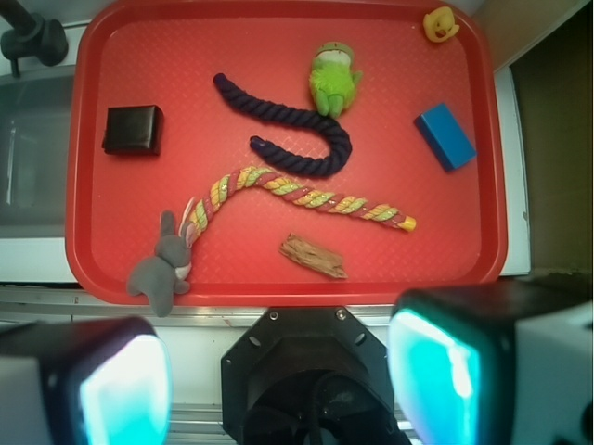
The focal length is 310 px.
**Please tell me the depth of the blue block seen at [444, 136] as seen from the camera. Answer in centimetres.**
28.0cm

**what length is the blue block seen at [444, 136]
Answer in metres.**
0.060m

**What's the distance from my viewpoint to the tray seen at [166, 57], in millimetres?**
287mm

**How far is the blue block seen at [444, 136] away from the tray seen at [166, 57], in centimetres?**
27.6cm

